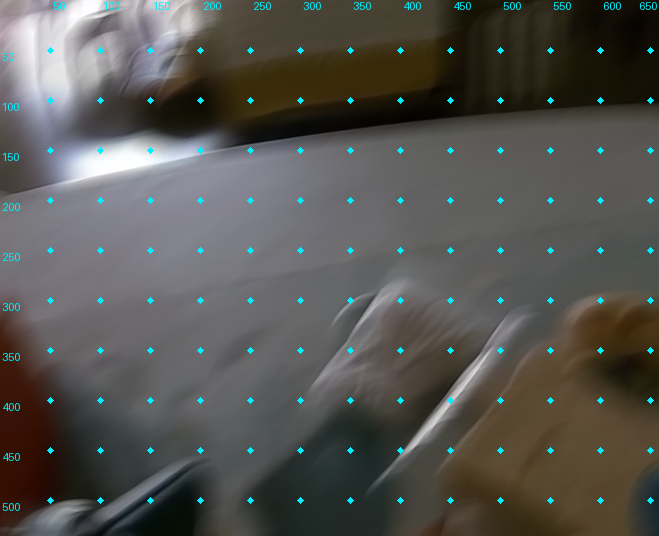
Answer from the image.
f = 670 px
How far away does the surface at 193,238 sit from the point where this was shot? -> Approximately 48.7 cm.
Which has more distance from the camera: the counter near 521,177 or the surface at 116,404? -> My answer is the counter near 521,177.
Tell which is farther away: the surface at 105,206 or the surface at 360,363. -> The surface at 105,206 sits farther back.
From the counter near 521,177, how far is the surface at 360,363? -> Around 25.8 cm.
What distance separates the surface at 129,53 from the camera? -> Close to 322.5 cm.
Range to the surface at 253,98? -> It's 191.7 cm away.
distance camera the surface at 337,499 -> It's 30.4 cm away.
